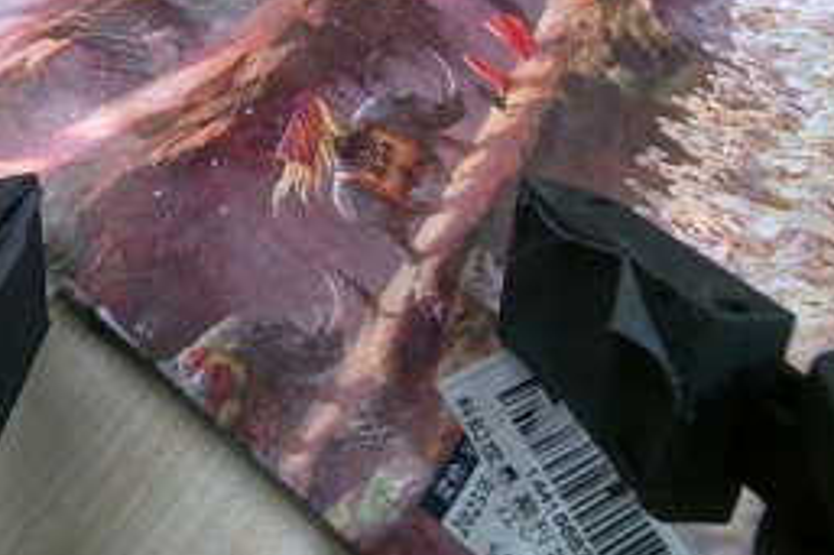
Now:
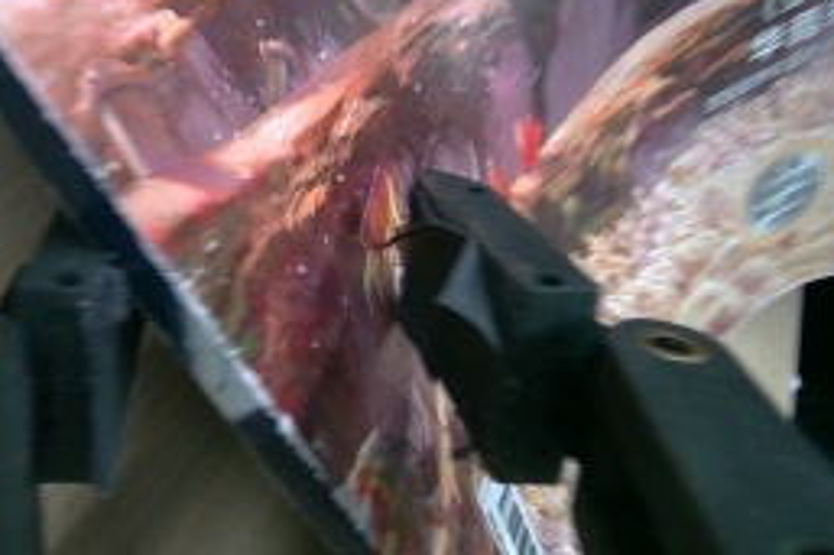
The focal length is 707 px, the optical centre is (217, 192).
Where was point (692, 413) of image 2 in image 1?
on the gripper
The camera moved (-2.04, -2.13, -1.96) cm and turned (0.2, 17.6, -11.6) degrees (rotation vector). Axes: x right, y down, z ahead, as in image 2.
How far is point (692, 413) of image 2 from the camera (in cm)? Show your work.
In image 1: it moves with the camera, so can't triangulate
Depth by eye ≈ 5.6 cm
